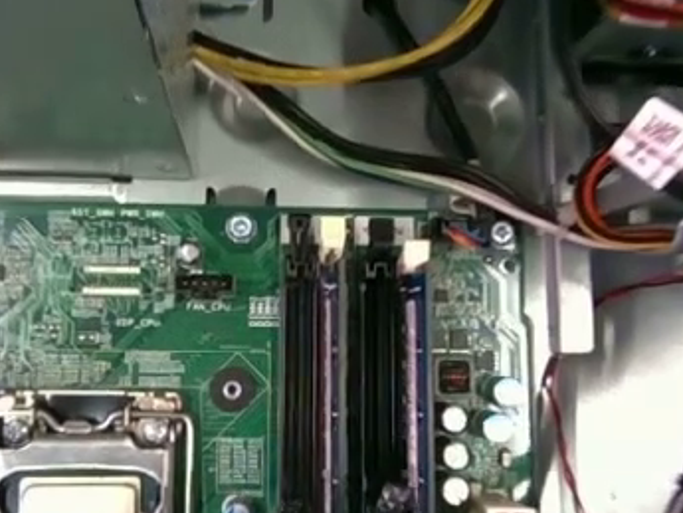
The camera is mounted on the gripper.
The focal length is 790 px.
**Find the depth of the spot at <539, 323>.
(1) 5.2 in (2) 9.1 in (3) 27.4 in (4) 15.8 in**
(2)

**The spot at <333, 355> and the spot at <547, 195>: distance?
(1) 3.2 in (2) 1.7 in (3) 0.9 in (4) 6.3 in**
(1)

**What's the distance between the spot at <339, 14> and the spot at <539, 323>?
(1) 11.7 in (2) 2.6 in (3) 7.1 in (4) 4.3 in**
(4)

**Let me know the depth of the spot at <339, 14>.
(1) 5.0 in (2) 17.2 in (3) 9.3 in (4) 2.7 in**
(3)

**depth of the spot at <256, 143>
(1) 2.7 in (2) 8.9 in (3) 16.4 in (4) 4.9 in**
(2)

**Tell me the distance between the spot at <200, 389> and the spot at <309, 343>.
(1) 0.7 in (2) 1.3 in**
(2)

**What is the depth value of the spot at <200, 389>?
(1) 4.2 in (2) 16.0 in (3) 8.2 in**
(3)

